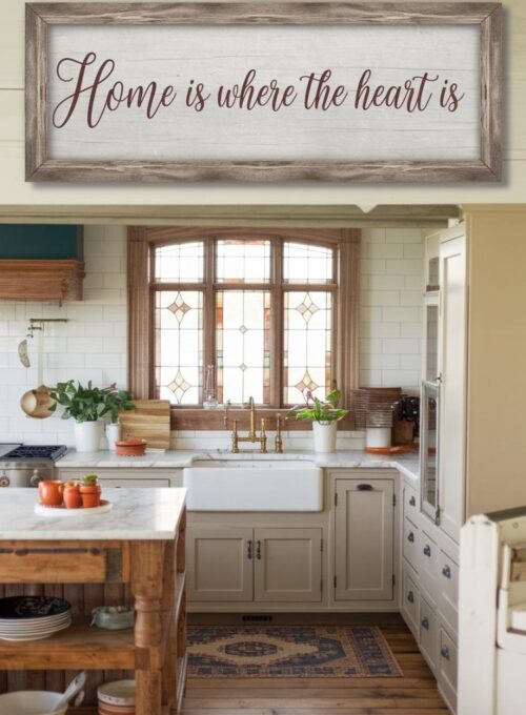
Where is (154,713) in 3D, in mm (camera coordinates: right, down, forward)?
(-424, 1388, 3668)

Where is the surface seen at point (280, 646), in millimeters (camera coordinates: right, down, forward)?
(113, 1879, 6125)

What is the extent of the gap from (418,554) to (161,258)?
298 centimetres

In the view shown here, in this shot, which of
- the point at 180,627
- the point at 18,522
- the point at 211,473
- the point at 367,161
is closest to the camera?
the point at 367,161

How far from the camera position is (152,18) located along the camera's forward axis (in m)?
2.13

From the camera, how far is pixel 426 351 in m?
5.45

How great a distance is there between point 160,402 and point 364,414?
1.53m

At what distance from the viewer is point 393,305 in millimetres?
7164

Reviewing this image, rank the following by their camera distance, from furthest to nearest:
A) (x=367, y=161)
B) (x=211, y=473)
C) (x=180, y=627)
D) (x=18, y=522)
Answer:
(x=211, y=473)
(x=180, y=627)
(x=18, y=522)
(x=367, y=161)

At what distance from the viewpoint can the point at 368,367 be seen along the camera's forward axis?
7.18 metres

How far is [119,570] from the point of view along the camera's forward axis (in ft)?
12.0

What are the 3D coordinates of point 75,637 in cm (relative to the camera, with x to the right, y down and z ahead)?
(-76, 113, 380)

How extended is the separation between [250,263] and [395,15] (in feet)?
16.7

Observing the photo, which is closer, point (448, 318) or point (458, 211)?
point (458, 211)

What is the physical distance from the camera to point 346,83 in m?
2.17

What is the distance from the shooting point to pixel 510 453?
4535 millimetres

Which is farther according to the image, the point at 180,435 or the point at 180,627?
the point at 180,435

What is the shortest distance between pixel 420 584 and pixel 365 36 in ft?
13.8

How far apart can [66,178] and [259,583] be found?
476 centimetres

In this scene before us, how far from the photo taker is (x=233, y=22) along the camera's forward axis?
2148 millimetres

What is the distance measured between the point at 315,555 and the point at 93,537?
3.13m

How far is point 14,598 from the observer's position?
4.01 m
